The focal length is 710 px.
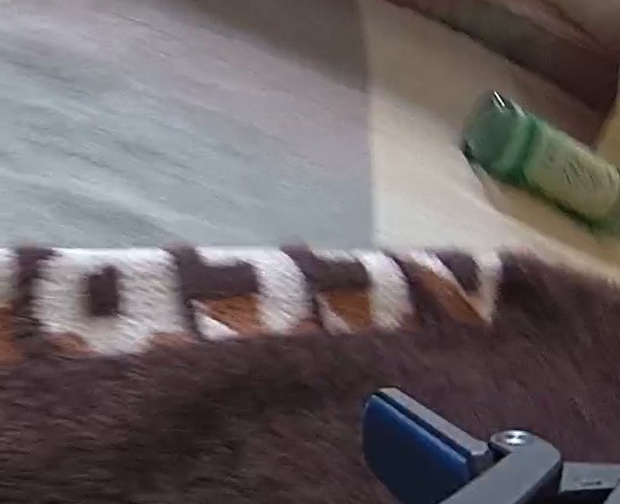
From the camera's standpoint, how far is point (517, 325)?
0.307 meters

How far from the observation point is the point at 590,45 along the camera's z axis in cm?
70.1

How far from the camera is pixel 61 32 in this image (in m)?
0.365

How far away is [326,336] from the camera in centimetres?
24.7

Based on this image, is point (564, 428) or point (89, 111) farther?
point (89, 111)

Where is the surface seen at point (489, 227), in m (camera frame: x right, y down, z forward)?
(0.105, -0.013, 0.400)

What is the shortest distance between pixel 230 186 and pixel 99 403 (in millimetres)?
153

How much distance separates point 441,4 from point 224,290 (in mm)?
555

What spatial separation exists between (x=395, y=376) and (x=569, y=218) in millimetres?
275

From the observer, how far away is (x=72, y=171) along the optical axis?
0.913ft

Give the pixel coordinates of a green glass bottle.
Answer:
(551, 168)

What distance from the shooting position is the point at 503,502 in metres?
0.086

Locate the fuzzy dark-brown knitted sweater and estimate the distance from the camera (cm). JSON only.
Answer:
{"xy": [144, 471], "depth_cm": 17.6}

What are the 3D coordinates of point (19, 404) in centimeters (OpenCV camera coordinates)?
(-7.6, 4.2, 17.5)

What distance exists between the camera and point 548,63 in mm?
724

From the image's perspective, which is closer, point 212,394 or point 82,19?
point 212,394

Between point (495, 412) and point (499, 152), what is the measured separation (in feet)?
0.787

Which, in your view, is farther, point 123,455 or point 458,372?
point 458,372

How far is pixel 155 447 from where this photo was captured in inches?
7.21
